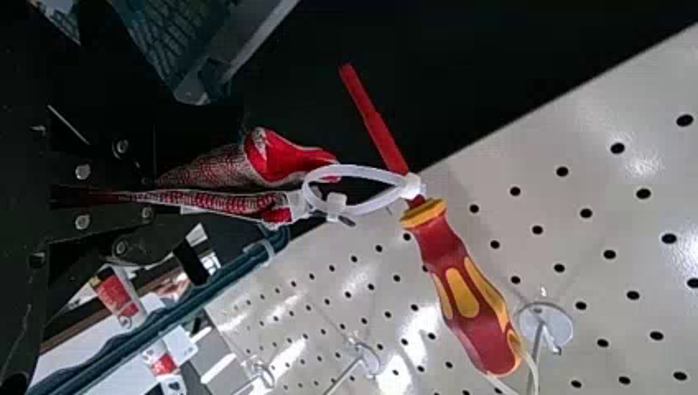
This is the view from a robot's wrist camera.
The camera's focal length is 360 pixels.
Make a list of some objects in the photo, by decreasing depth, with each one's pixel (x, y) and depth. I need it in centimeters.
- metal pegboard hook: [259, 369], 45.0 cm
- metal pegboard hook: [366, 356], 34.2 cm
- metal pegboard hook: [540, 323], 24.3 cm
- white pegboard: [585, 204], 21.0 cm

